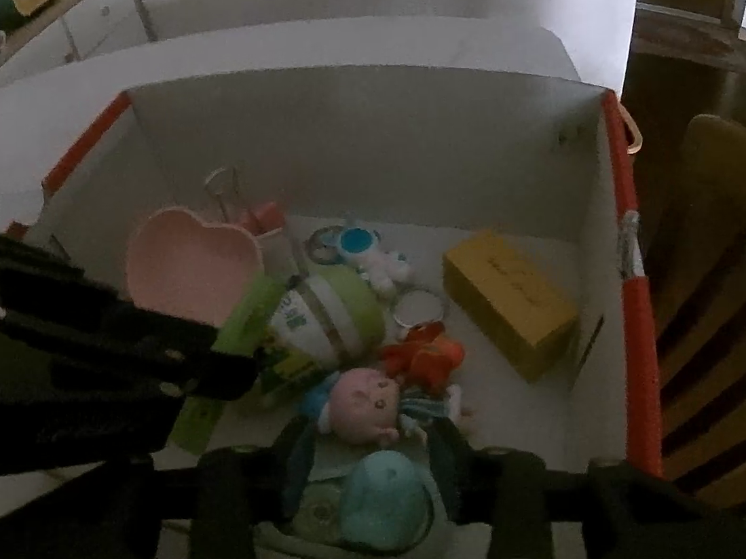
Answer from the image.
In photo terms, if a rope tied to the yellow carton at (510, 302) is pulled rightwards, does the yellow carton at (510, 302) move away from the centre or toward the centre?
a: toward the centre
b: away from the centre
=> b
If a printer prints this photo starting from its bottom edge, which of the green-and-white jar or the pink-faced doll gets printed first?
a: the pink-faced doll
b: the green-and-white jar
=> a
